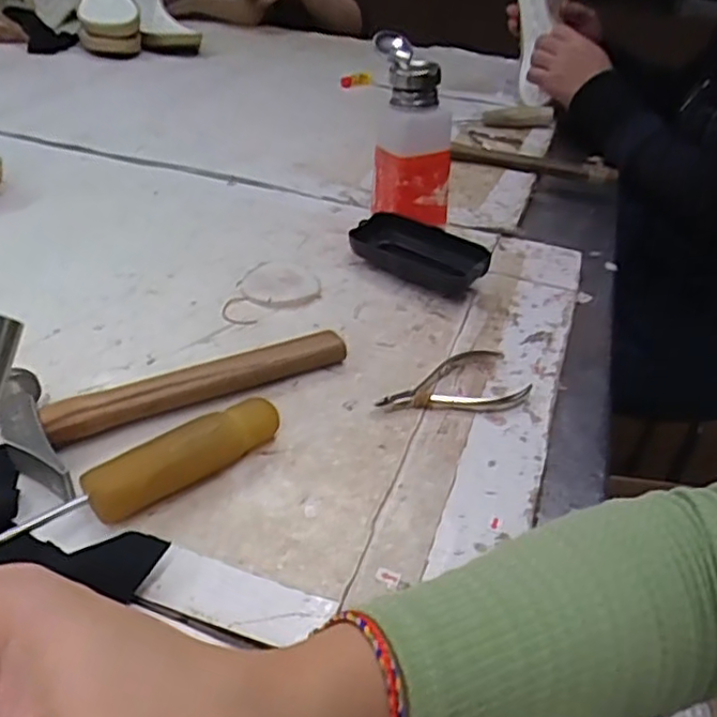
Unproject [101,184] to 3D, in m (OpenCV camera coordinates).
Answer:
(-0.243, -0.164, 0.629)

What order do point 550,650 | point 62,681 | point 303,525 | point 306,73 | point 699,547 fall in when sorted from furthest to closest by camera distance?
point 306,73, point 303,525, point 699,547, point 550,650, point 62,681

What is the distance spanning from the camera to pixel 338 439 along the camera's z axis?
0.377m

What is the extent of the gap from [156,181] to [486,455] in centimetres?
43.6

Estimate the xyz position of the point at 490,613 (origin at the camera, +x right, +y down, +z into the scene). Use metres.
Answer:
(0.042, 0.081, 0.210)

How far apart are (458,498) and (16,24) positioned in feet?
3.458

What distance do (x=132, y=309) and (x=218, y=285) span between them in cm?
6.9

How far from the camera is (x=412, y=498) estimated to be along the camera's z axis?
348 mm

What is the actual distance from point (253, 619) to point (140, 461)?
0.308 feet

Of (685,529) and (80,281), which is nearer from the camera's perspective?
(685,529)

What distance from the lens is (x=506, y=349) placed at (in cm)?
46.3

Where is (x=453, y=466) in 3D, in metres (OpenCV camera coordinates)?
(0.052, 0.059, 0.369)

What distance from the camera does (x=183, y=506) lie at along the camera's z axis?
33.4 cm

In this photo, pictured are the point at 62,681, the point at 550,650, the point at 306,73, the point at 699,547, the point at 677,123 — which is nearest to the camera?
the point at 62,681

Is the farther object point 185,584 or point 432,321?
point 432,321

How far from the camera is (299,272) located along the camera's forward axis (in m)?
0.520

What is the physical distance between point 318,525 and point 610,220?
533mm

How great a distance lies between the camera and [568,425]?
16.87 inches

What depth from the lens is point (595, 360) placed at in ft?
1.613

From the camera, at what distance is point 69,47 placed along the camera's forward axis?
102.7 centimetres

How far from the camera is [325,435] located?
380 millimetres

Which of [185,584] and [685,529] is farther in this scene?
[185,584]

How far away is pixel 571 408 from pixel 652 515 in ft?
0.582
